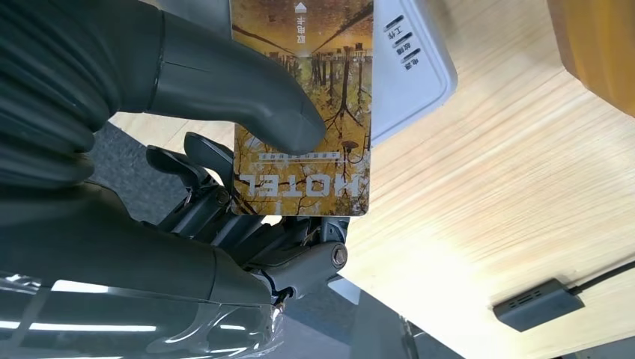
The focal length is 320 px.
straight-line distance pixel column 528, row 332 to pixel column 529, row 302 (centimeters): 9.0
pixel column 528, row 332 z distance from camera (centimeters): 36.5
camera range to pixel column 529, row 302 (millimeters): 307
